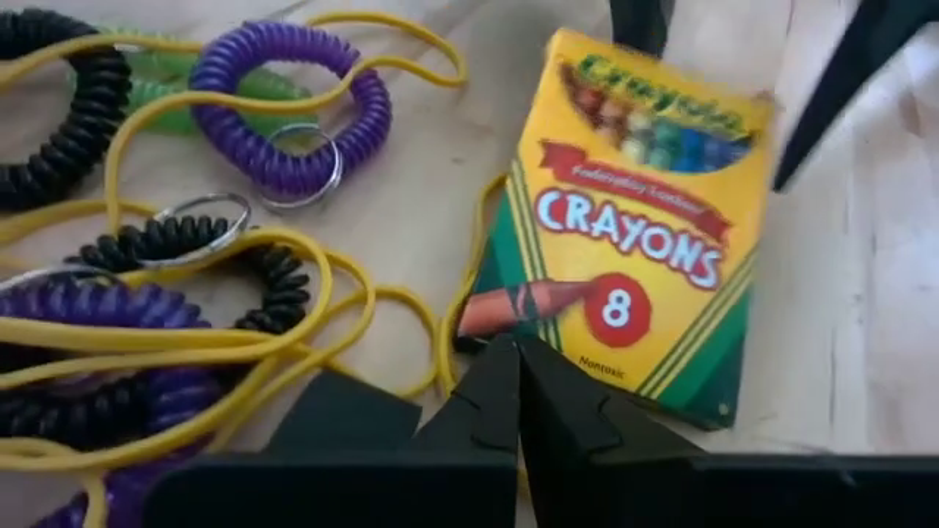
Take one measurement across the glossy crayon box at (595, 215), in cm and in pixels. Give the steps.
Physical span ≈ 6.5 cm
Edge pixels: (508, 186), (754, 268)
Span in the image = sqrt((754 - 508)^2 + (268 - 186)^2) = 259 px
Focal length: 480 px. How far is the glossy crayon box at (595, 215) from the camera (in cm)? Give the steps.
Distance from the camera = focal length * physical span / span in the image = 480 * 6.5 / 259 = 12.0 cm
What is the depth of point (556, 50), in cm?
13.4
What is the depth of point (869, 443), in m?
0.132
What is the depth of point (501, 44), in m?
0.182
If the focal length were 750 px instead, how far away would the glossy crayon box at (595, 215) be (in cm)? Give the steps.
Distance from the camera = focal length * physical span / span in the image = 750 * 6.5 / 259 = 18.8 cm
